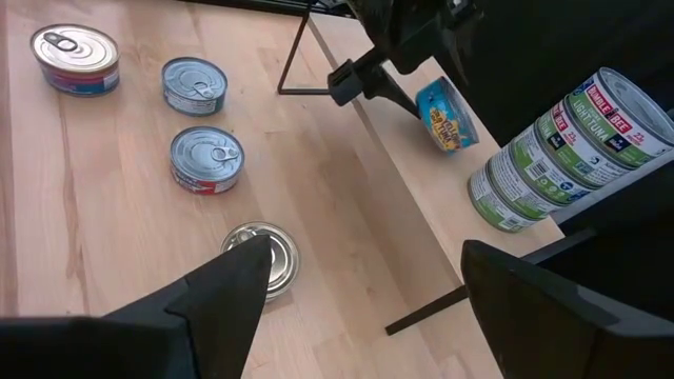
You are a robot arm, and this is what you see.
If the green-sided tuna tin seen at (621, 116) were pushed directly toward the centre of the photo, which way would it move in the image, left or right?
1) left
2) right
=> 1
If the silver-lidded tin seen at (206, 151) were nudged away from the picture's centre line, which way would it travel, right or left?
1) left
2) right
=> 1
